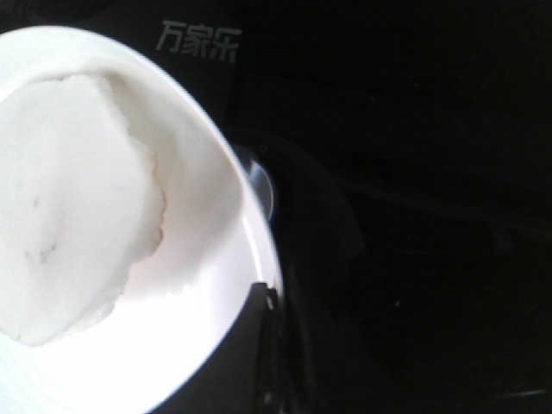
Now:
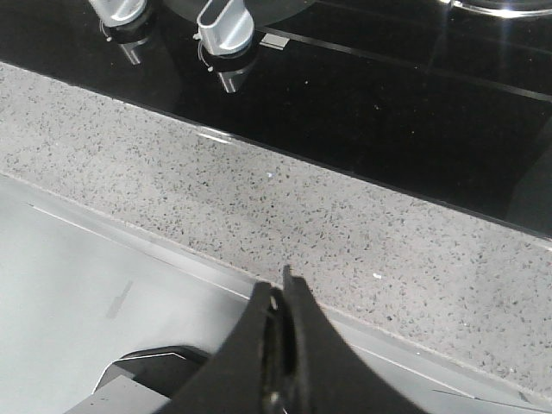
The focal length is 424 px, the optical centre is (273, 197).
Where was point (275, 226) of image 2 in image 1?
out of view
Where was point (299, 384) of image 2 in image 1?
on the gripper
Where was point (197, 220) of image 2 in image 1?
out of view
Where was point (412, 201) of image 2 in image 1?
out of view
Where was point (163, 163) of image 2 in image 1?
out of view
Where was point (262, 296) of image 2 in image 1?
on the gripper
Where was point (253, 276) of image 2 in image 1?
out of view
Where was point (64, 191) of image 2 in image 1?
out of view
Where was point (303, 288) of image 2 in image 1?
on the gripper
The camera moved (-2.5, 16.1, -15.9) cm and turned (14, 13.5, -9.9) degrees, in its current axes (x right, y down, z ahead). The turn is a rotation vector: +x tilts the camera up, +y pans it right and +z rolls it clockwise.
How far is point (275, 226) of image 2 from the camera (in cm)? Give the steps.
Same point in image 1: out of view, so can't triangulate
Estimated depth ≈ 27.3 cm
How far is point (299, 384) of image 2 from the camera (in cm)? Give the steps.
Same point in image 1: it moves with the camera, so can't triangulate
Estimated depth ≈ 7.2 cm
